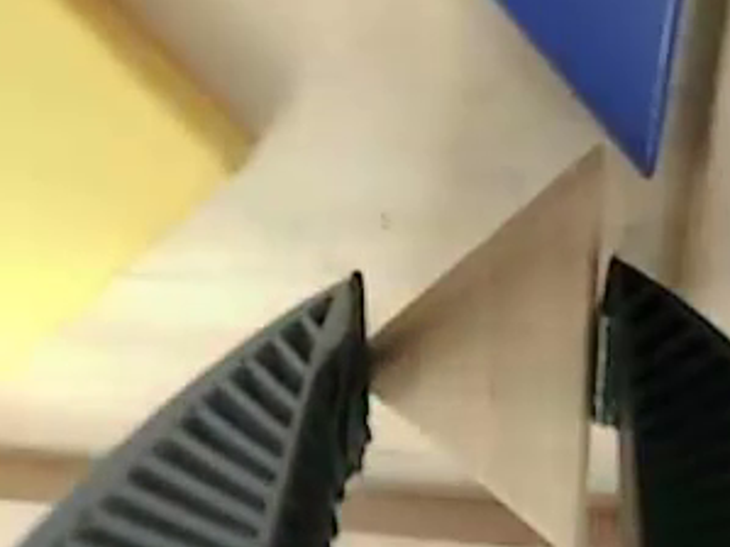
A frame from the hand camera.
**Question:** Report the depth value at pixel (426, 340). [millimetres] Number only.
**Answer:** 117

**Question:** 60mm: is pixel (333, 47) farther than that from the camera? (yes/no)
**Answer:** Yes

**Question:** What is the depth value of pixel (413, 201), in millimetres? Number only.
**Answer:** 126

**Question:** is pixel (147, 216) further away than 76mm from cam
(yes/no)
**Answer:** Yes

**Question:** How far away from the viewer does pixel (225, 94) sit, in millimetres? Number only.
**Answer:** 125

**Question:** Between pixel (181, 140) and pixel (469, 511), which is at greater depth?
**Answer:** pixel (469, 511)

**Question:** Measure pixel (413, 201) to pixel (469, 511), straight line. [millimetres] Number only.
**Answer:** 45

